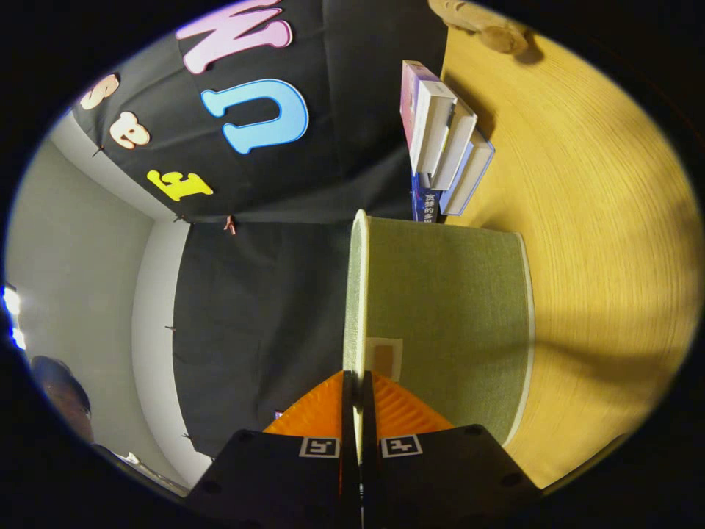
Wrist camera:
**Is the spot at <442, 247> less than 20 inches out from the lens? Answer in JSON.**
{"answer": true}

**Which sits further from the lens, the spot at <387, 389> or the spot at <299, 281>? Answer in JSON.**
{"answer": "spot at <299, 281>"}

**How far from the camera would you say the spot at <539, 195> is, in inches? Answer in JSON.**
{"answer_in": 6.7}

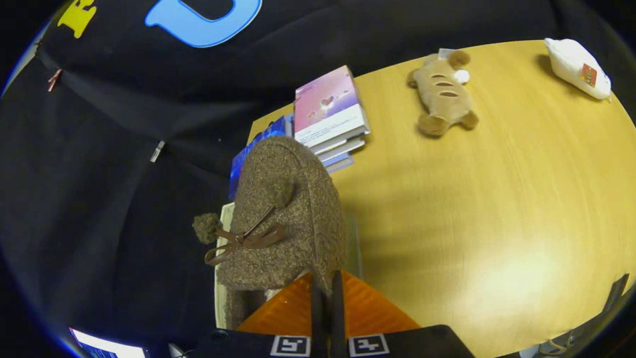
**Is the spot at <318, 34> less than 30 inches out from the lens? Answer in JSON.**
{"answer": true}

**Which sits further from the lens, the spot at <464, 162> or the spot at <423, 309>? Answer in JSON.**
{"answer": "spot at <464, 162>"}

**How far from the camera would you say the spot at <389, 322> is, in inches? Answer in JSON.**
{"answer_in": 3.1}

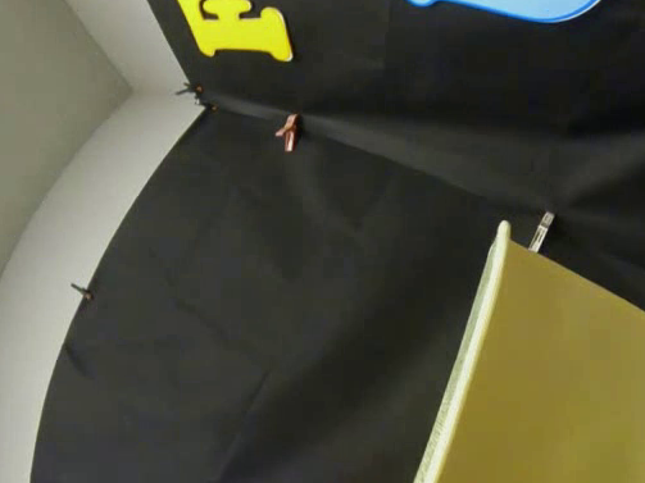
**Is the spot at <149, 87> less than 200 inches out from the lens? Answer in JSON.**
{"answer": true}

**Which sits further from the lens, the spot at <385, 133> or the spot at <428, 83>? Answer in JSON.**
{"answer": "spot at <385, 133>"}

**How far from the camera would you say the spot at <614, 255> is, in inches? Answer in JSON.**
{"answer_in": 31.7}

